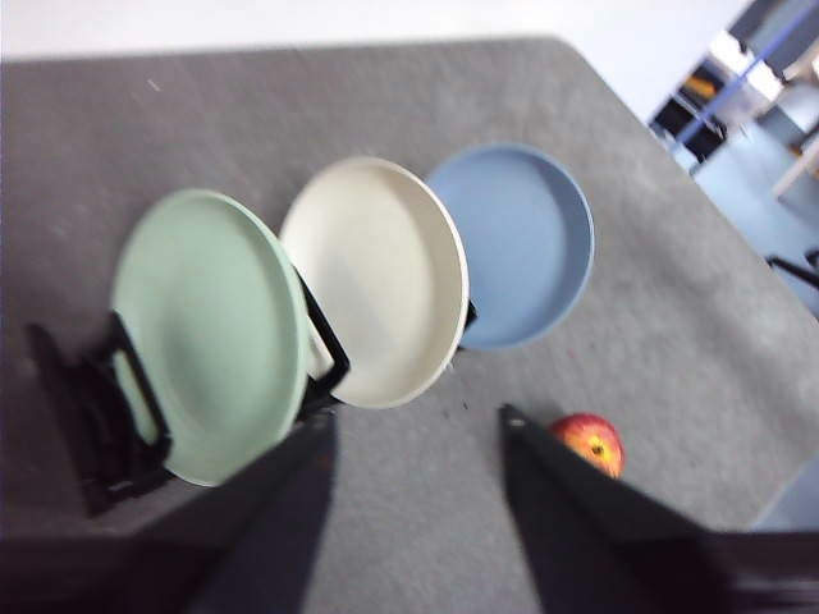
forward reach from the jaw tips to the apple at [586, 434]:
335 mm
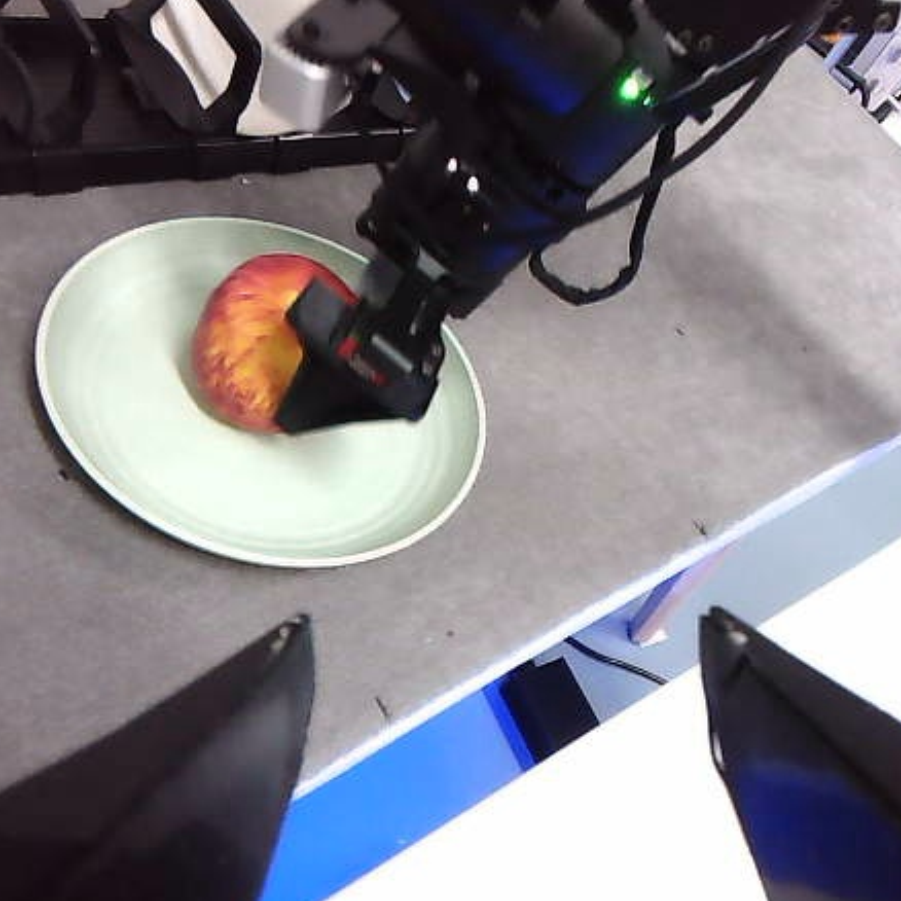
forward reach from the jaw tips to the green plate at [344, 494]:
274 mm
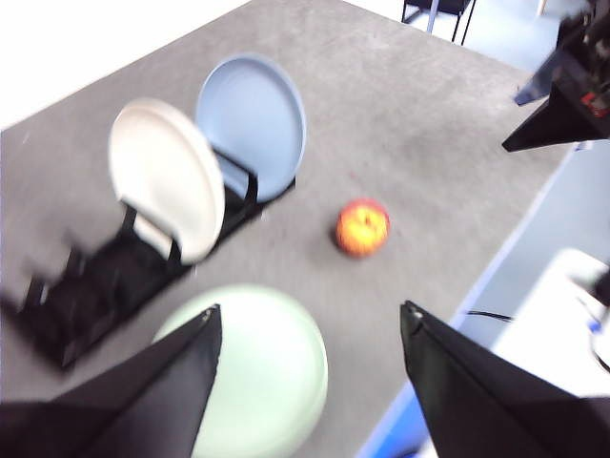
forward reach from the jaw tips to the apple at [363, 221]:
410 mm
